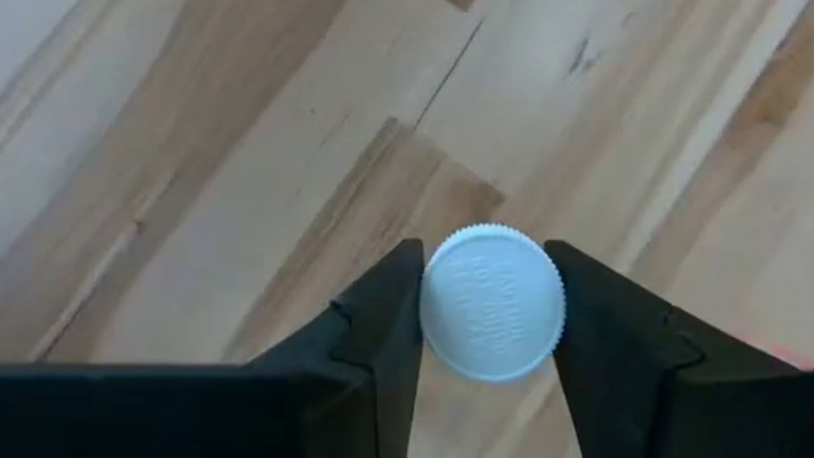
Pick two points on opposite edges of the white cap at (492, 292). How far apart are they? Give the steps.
True size ≈ 2.6 cm
Edges: (492, 225), (492, 380)
Apparent size = 380 − 225 = 155 px
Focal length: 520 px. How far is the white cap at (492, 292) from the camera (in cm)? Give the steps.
Distance = focal length × true size ÷ apparent size = 520 × 2.6 ÷ 155 = 8.7 cm
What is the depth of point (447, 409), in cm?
14.7
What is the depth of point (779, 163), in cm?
16.0
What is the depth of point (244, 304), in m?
0.145
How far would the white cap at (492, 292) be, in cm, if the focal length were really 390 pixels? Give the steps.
Distance = focal length × true size ÷ apparent size = 390 × 2.6 ÷ 155 = 6.5 cm
